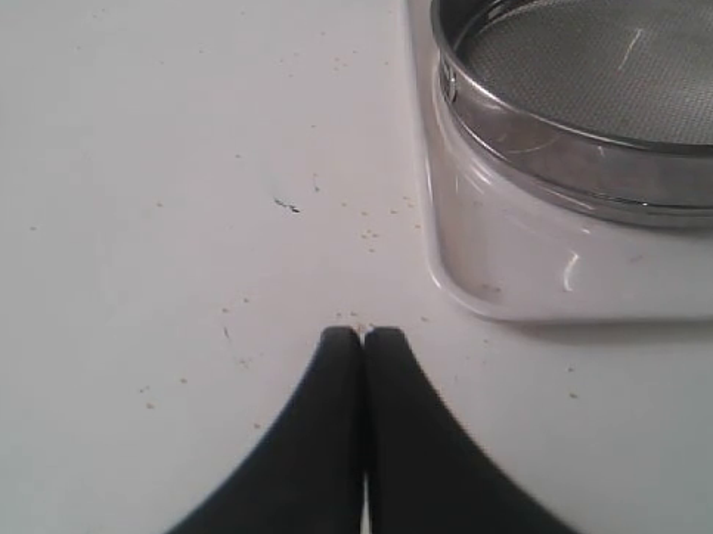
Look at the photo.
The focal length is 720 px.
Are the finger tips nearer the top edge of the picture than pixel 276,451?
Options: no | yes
yes
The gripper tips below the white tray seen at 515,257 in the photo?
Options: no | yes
yes
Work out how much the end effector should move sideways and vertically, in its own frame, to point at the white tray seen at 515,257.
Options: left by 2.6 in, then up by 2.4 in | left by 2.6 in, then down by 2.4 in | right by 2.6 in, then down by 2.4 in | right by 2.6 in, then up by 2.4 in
right by 2.6 in, then down by 2.4 in
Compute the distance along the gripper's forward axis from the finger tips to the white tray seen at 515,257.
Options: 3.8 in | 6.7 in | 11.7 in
6.7 in
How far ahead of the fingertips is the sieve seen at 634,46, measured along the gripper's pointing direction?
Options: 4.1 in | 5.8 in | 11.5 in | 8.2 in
11.5 in
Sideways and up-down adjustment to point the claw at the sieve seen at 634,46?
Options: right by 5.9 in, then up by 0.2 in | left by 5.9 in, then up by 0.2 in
right by 5.9 in, then up by 0.2 in
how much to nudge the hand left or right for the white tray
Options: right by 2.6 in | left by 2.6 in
right by 2.6 in
